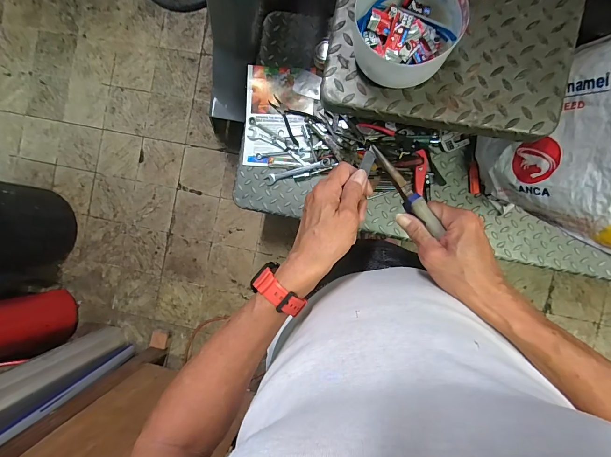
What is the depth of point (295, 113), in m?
0.938
